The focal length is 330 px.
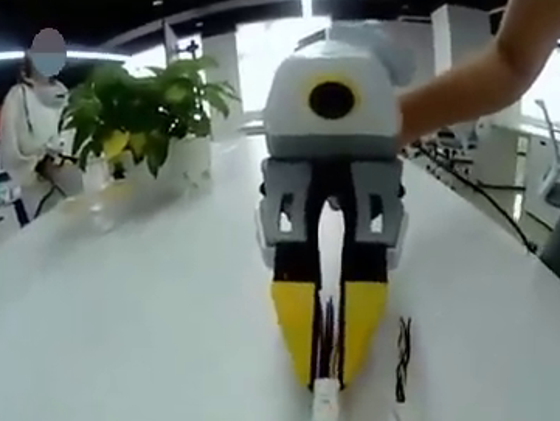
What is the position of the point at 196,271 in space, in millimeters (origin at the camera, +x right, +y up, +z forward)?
(-90, -61, 338)

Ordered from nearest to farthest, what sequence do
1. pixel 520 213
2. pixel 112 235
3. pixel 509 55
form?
pixel 509 55
pixel 112 235
pixel 520 213

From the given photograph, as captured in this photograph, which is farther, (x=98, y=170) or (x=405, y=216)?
(x=98, y=170)

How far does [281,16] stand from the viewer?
488.6 centimetres

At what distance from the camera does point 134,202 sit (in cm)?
61.2

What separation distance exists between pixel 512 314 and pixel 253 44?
18.812ft

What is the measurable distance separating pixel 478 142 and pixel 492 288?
3743mm

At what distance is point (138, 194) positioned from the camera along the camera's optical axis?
0.610 metres

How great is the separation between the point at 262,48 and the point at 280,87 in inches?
221.53

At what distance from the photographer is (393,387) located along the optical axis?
0.525 feet

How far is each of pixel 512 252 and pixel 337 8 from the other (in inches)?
218.83

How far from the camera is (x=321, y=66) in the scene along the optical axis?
6.19 inches

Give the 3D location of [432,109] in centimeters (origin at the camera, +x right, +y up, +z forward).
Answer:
(13.9, 10.3, 28.0)

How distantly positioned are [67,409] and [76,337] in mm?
93

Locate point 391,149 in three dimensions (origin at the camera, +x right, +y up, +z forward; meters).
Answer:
(0.063, 0.037, 0.183)

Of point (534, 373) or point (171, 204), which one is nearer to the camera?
point (534, 373)

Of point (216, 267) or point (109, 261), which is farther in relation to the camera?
point (109, 261)

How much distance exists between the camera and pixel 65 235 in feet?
1.964

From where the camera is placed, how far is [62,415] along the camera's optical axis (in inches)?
6.37

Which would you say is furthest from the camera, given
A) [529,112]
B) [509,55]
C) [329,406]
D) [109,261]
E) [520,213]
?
[529,112]

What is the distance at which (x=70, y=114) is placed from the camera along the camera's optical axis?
0.560 m

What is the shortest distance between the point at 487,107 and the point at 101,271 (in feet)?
1.633

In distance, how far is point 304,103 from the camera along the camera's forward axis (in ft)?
0.546
